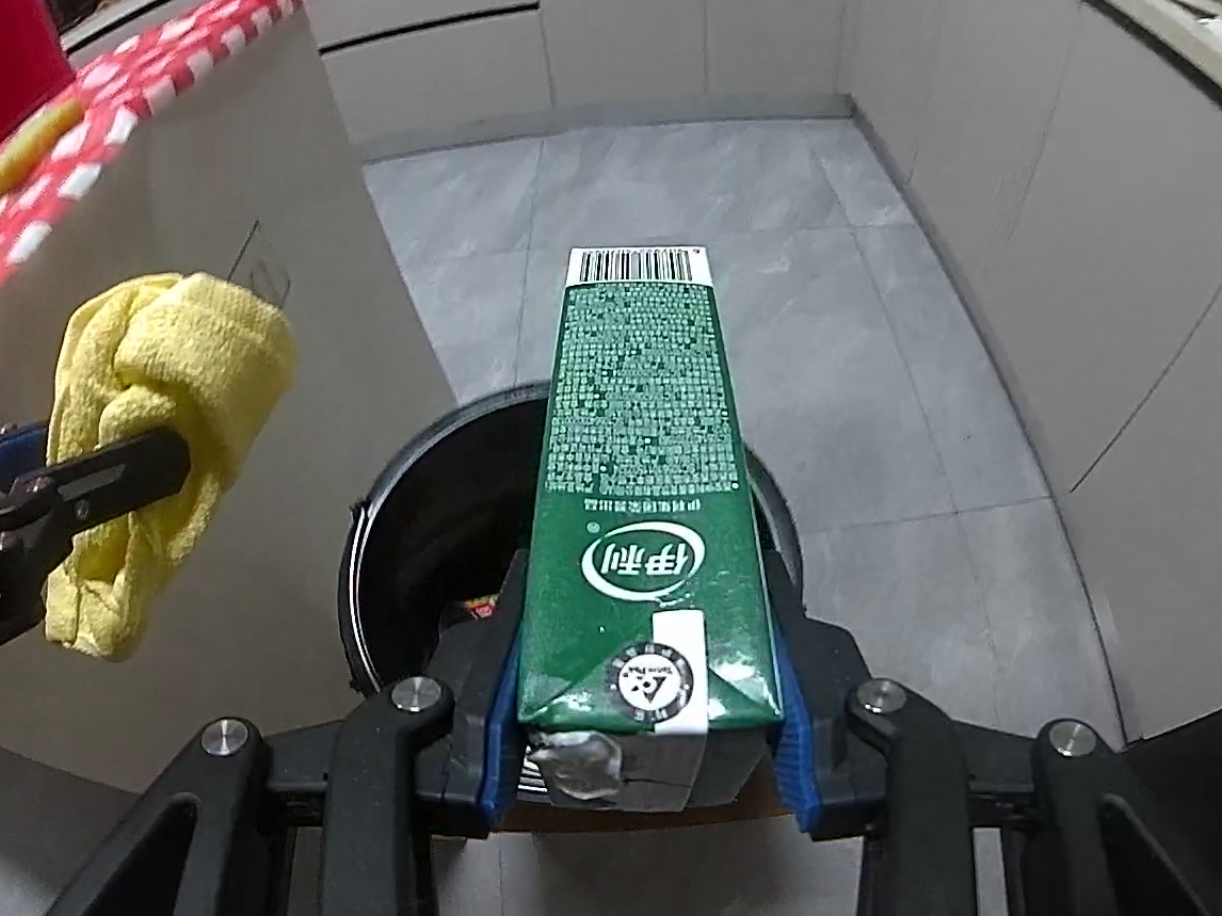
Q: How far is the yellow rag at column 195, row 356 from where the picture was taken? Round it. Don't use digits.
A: six inches
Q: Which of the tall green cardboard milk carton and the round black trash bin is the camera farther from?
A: the round black trash bin
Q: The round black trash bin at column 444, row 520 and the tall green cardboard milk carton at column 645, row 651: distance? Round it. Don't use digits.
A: fourteen inches
